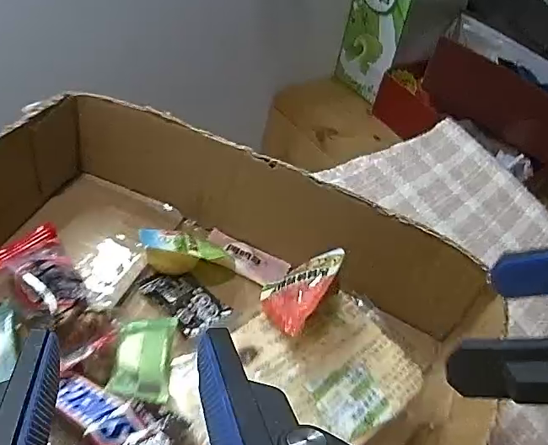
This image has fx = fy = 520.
Say whether the surface at 202,262 is located less than 14 centimetres from the camera that shot this. Yes or no?
Answer:
no
Is the surface at 282,210 more distant from the camera than 10 centimetres? Yes or no?
Answer:
yes
Would you say the surface at 466,27 is behind the surface at 21,77, depth-wise, from the camera's view? Yes or no?
Answer:
yes
Please identify which of the surface at 418,169 and the surface at 516,168 is nearest the camera.
Answer:
the surface at 418,169
What's the as-the-crow-flies distance from the surface at 169,400 to the surface at 202,262? In cm, please. Round it. Say it as you would aloud.
Answer:
ten centimetres
Less than 10 centimetres from the camera: is that where the surface at 169,400 is? Yes or no?
Answer:
no
